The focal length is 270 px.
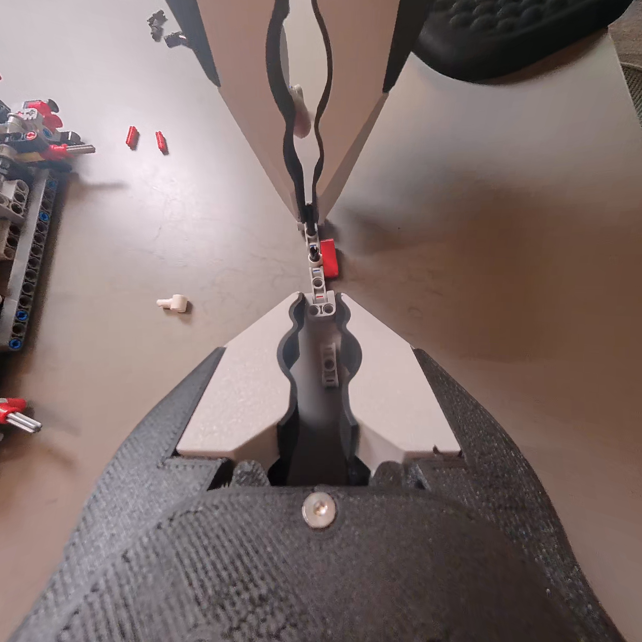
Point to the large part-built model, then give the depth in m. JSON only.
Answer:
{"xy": [21, 207], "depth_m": 0.163}

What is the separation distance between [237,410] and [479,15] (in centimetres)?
29.6

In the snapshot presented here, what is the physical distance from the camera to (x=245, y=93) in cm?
10.0

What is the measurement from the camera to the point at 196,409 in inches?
2.88

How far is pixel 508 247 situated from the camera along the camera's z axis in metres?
0.163

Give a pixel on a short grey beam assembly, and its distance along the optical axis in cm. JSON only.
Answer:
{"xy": [315, 268], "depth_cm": 15.6}

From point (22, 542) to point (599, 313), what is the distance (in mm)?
309

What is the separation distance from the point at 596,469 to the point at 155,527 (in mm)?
180

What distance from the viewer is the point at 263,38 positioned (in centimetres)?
8.8

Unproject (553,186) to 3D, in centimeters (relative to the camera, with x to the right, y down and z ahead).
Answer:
(14.6, -8.4, 17.4)

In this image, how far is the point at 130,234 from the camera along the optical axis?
17.3 cm

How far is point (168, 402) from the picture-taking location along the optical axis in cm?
7.5

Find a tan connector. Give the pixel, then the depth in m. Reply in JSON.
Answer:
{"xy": [174, 302], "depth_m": 0.151}

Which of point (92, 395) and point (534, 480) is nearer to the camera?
point (534, 480)

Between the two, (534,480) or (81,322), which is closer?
(534,480)

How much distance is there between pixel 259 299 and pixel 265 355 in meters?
0.073

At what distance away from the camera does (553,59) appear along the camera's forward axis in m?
0.205

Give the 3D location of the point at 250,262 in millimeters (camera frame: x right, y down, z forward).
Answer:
(-43, -35, 165)

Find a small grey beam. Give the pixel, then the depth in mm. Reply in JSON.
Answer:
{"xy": [328, 364], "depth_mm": 144}

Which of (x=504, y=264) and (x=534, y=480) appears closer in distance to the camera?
(x=534, y=480)

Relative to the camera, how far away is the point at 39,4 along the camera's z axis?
0.241 meters
